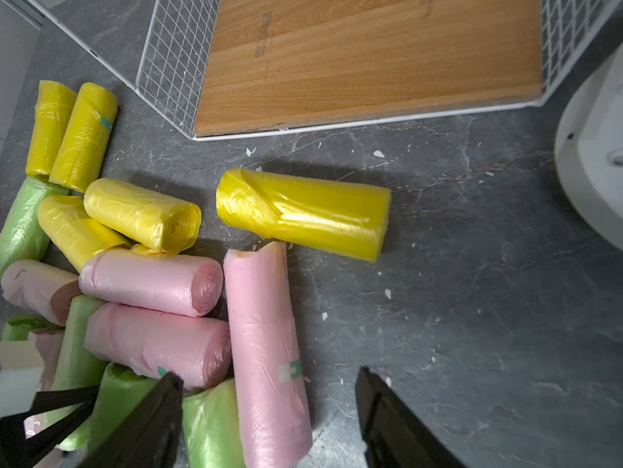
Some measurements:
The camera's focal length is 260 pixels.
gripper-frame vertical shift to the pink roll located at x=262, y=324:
Down by 5cm.
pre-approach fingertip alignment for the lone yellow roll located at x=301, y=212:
Right by 2cm, up by 2cm.
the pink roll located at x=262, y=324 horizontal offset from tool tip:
Left by 1cm.
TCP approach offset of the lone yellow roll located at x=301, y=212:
11cm.
